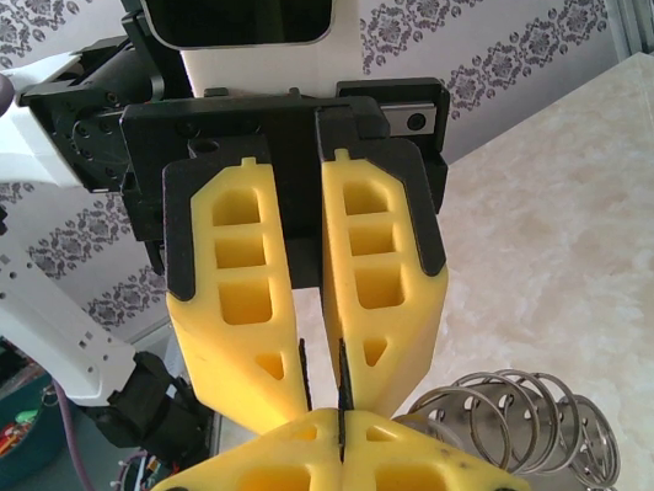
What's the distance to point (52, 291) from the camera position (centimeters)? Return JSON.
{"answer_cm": 45.6}
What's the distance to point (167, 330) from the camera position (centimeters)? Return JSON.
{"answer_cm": 84.5}
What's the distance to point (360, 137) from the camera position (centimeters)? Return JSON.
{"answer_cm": 12.8}
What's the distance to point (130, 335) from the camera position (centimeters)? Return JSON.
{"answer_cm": 89.6}
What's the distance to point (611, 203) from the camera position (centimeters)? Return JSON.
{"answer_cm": 49.4}
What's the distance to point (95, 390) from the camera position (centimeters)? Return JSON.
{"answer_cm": 47.5}
